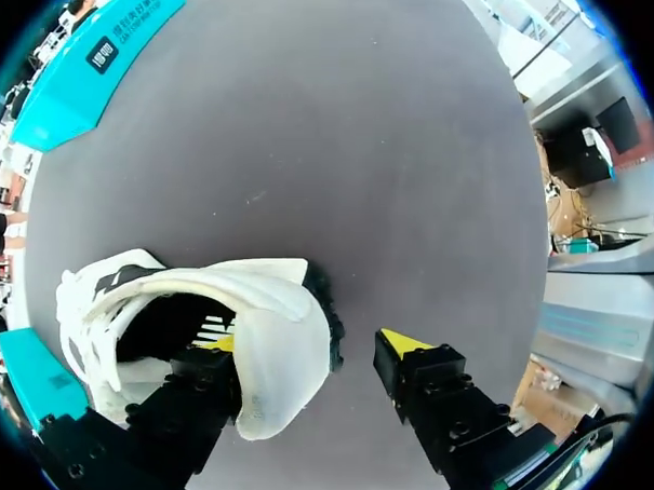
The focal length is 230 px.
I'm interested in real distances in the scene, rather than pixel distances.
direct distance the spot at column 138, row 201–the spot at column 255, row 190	13.1 cm.
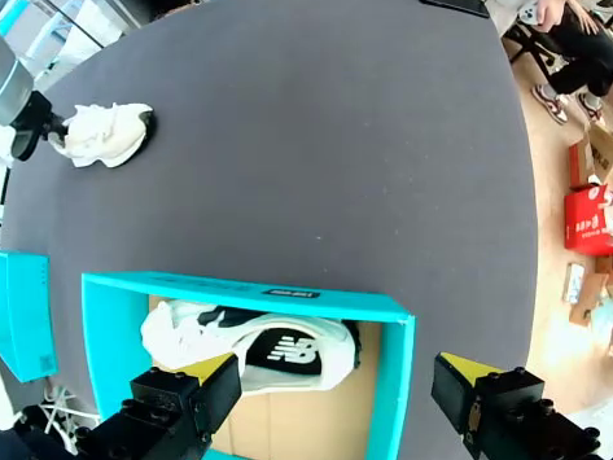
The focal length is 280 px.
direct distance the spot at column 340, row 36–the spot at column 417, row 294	44.1 cm.
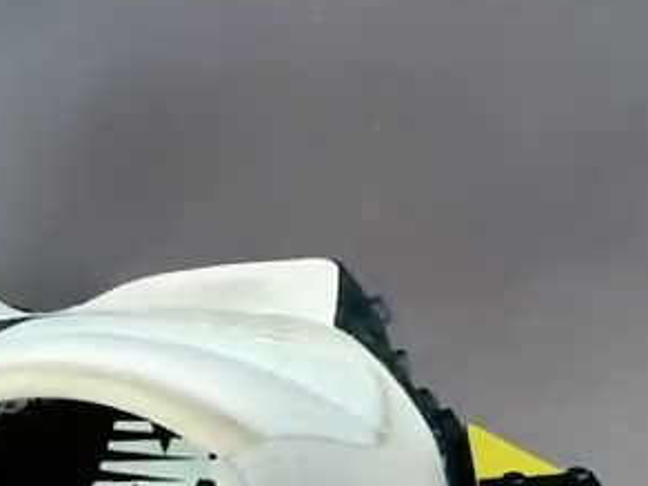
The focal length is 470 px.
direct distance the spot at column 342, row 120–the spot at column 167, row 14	18.0 cm.
